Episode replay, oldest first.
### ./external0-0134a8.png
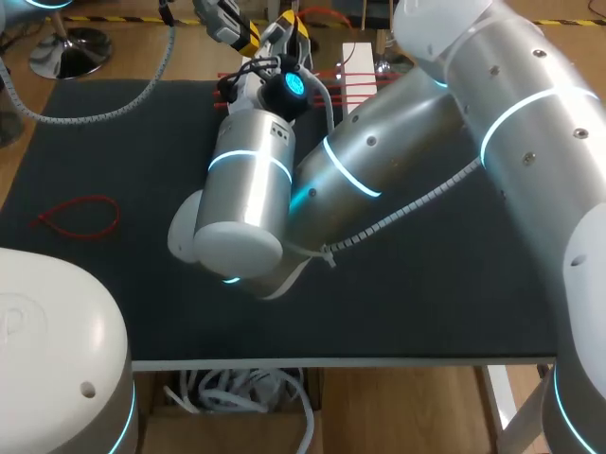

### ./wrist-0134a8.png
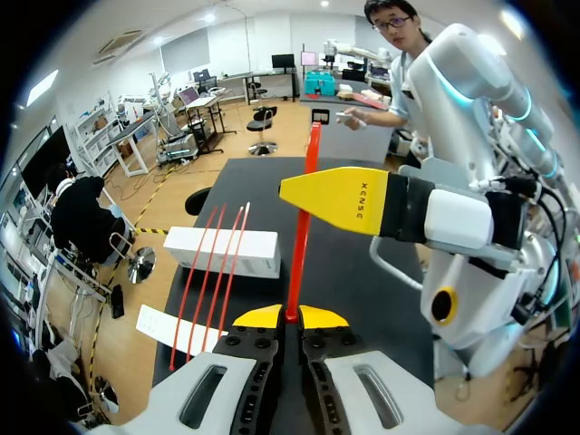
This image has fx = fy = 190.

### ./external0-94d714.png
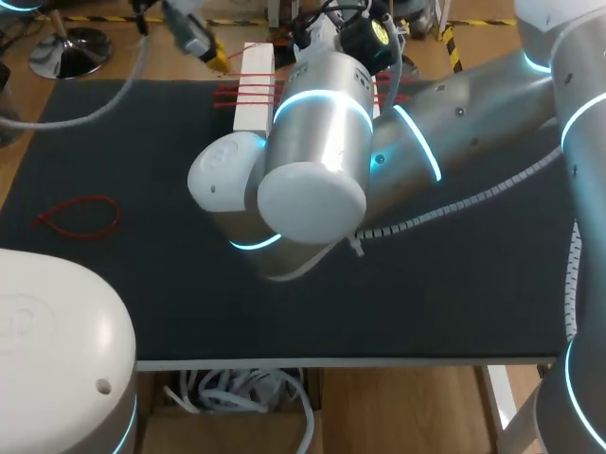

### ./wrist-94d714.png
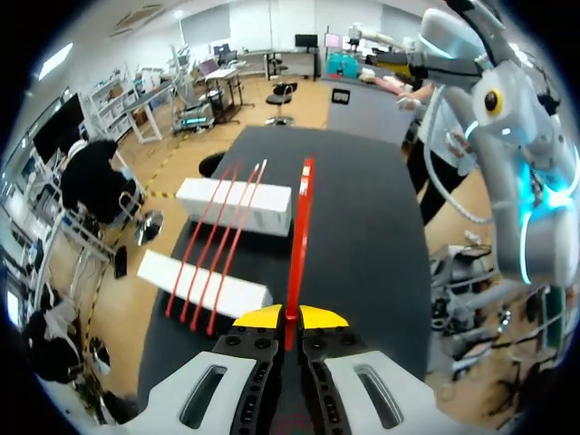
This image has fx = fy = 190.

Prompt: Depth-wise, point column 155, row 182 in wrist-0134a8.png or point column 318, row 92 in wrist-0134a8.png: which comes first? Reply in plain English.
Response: Pretty sure it's point column 318, row 92 in wrist-0134a8.png.

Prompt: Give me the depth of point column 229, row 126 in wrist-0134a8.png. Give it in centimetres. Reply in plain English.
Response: About 301 centimeters from the camera.

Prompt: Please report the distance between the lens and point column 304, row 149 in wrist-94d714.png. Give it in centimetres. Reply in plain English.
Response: Point column 304, row 149 in wrist-94d714.png sits about 67 centimeters away.

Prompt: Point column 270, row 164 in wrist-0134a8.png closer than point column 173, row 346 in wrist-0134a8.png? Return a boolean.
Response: False

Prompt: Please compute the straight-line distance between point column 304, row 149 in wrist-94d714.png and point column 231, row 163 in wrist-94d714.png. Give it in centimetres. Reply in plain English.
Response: It comes to 27 centimeters.

